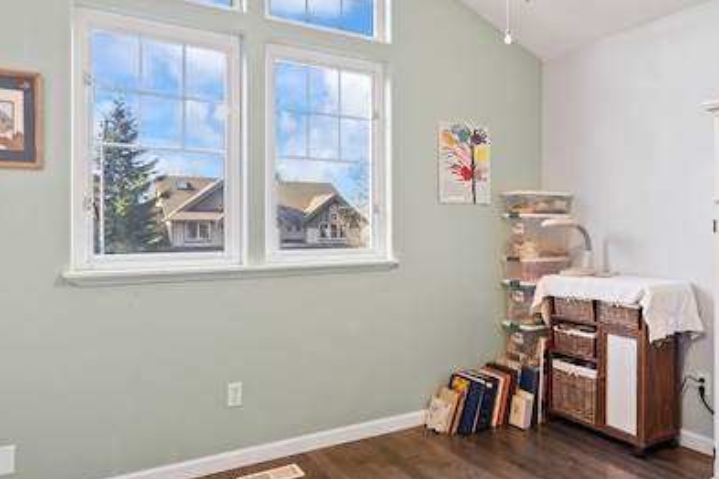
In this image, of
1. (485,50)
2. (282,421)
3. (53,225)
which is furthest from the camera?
(485,50)

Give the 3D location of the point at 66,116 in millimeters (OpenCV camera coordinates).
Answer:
(-1276, -548, 2605)

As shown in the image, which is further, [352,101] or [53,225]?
[352,101]

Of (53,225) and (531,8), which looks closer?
(53,225)

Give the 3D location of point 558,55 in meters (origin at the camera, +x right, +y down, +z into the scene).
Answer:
(1.39, -1.28, 3.71)

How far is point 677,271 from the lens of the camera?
2985 mm

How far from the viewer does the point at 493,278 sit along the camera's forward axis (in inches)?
145

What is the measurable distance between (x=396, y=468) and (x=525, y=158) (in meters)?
2.22

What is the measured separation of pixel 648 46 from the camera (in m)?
3.10

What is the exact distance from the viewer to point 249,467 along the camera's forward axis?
117 inches

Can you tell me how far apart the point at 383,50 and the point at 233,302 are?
1.70m

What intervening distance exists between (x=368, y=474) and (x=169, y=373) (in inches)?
43.1

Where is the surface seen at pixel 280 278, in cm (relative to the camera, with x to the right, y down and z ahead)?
(-41, 21, 306)

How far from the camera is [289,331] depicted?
309cm

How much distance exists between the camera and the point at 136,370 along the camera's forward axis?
9.00 ft

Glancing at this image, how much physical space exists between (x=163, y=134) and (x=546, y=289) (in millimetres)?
2340

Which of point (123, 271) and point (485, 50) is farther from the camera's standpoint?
point (485, 50)

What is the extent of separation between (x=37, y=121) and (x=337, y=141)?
57.5 inches

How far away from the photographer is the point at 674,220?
300 cm

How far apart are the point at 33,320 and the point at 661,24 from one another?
354cm

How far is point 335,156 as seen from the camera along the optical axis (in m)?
3.29

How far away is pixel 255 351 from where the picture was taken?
9.84 feet

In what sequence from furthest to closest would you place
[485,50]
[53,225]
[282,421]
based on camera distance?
[485,50] → [282,421] → [53,225]
